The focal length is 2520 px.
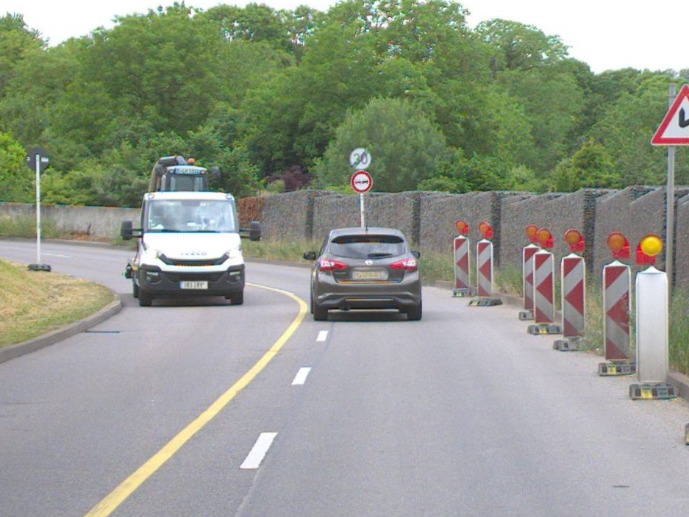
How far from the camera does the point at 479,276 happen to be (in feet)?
167

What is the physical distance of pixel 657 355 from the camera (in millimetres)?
23737

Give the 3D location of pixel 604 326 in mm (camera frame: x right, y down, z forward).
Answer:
(3341, 866, 32291)

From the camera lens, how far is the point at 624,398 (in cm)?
2380

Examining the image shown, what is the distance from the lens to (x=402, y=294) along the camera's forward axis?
40.2m

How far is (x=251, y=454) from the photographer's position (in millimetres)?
18415

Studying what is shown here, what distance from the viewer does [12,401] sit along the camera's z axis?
79.9 feet

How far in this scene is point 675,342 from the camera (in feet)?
77.9

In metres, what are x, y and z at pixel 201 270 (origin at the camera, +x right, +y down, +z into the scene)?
(-2.73, 0.22, 48.33)

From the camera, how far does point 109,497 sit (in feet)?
50.7

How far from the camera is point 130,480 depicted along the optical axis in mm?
16530
